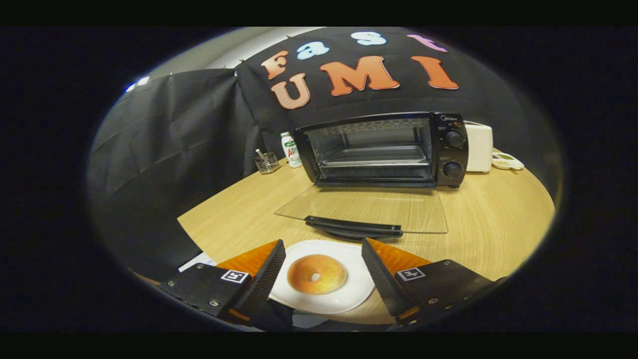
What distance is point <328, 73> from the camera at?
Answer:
75.6 centimeters from the camera.
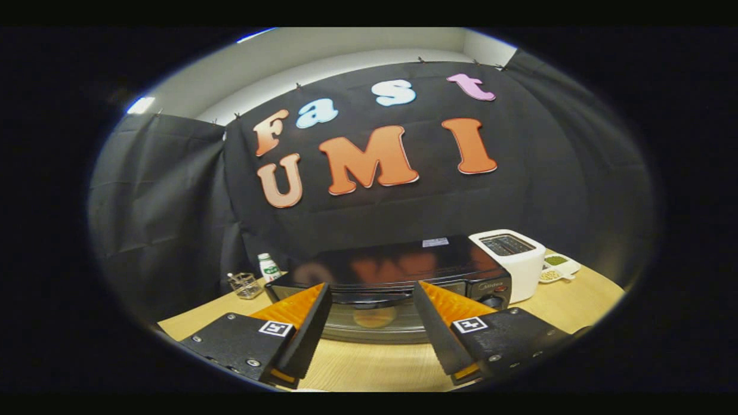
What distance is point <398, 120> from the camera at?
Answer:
81.5 centimeters from the camera.
